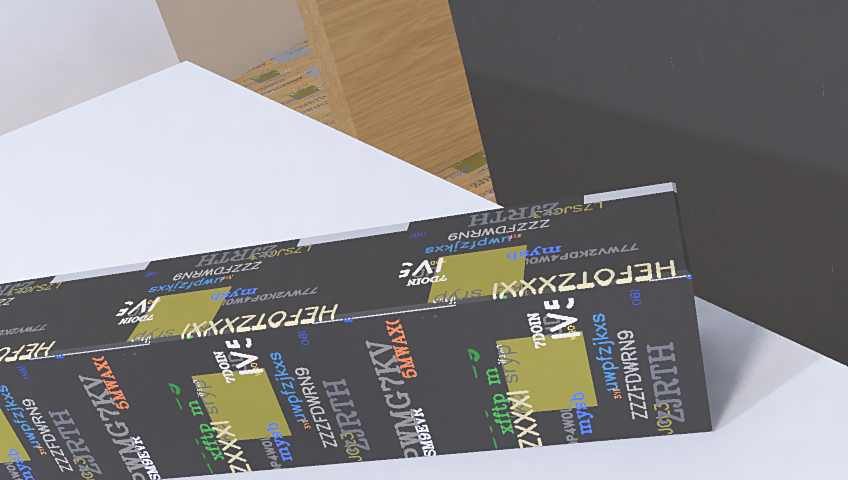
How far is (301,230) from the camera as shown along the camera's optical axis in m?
0.342

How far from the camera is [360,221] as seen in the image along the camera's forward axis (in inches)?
13.25

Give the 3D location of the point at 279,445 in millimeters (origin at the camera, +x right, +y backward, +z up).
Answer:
(-34, -225, -49)

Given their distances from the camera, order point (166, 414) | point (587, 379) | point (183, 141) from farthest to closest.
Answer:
point (183, 141) > point (166, 414) > point (587, 379)

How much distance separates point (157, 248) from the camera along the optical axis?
0.360m

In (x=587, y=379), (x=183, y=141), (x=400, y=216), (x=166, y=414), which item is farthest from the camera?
(x=183, y=141)

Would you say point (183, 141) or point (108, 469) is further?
point (183, 141)

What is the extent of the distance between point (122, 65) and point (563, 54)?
296mm

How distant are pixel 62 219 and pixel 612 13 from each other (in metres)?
0.318

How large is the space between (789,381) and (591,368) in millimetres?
48

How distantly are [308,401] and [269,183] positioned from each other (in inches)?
7.28

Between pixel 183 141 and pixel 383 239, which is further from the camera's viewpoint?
pixel 183 141

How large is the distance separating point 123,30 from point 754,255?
0.428m

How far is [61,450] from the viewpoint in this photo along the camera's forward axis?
0.237 metres

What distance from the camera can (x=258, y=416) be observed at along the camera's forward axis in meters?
0.222

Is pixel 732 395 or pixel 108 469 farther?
pixel 108 469

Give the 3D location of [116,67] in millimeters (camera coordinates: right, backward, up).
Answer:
(-208, -641, 117)

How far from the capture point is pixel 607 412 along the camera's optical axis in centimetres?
20.6

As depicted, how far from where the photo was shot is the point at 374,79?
7.165 feet

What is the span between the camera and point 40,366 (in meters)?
0.223

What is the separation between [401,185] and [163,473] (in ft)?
0.500

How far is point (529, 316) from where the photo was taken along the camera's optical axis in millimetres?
196

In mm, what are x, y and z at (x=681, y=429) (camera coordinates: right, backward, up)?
(56, -205, -41)
